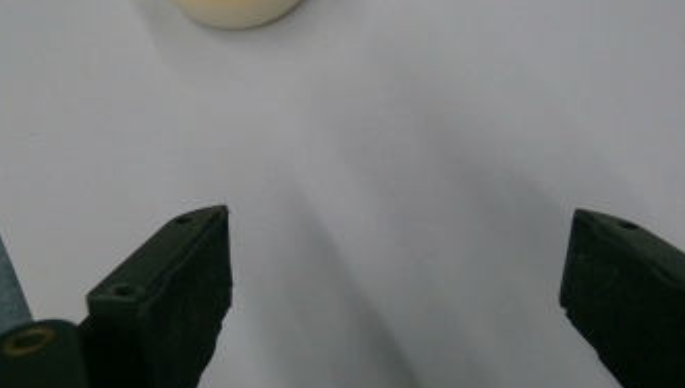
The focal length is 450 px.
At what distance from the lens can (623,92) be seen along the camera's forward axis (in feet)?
0.527

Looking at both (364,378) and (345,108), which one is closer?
(364,378)

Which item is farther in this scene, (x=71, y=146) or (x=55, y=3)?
(x=55, y=3)

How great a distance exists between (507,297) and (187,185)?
0.372ft

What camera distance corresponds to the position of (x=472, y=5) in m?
0.176

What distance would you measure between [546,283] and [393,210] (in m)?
0.054

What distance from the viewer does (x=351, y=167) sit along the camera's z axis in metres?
0.158

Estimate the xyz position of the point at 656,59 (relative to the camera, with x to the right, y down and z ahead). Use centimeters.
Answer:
(11.7, -5.0, 16.4)

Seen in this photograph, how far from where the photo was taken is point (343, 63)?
0.171 metres

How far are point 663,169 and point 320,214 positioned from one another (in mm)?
118

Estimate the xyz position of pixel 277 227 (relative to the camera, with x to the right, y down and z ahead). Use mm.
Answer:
(-22, 11, 152)

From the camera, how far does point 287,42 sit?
0.175 metres

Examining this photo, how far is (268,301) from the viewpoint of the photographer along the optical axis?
0.476 ft

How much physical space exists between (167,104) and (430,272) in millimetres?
113

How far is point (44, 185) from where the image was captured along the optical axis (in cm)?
16.1

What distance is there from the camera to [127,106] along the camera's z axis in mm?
170

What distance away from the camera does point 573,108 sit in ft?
0.524

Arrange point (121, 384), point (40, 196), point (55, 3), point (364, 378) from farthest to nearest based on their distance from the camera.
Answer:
point (55, 3)
point (40, 196)
point (364, 378)
point (121, 384)

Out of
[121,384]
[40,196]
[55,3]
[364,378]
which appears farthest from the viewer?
[55,3]

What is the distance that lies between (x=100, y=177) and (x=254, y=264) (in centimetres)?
6.5

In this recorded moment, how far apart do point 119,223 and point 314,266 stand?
69 millimetres

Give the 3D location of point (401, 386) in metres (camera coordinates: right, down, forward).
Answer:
(0.018, 0.058, 0.135)
